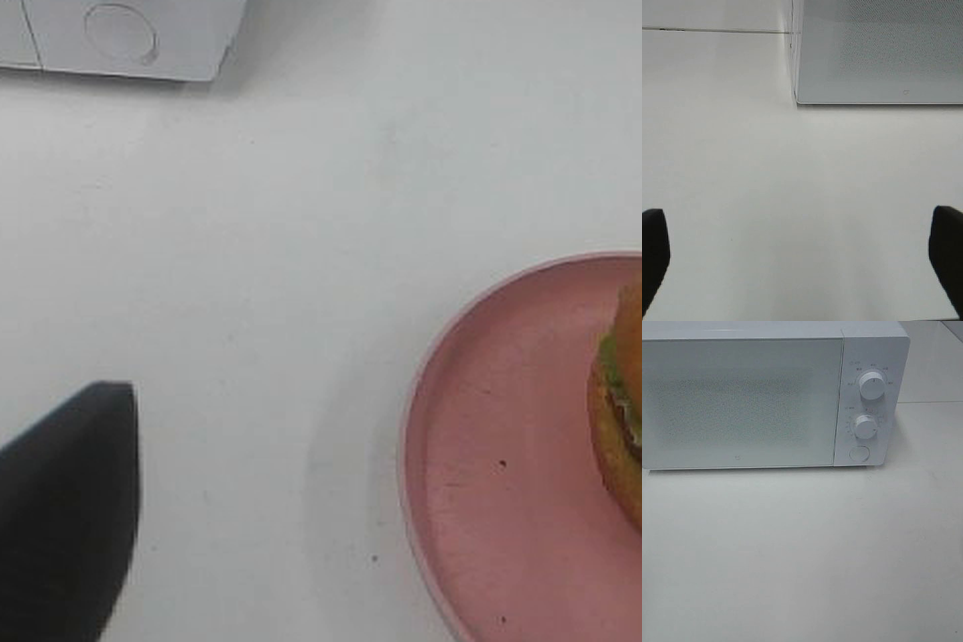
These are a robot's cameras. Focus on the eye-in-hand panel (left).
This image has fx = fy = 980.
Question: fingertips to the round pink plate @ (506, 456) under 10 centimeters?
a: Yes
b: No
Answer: b

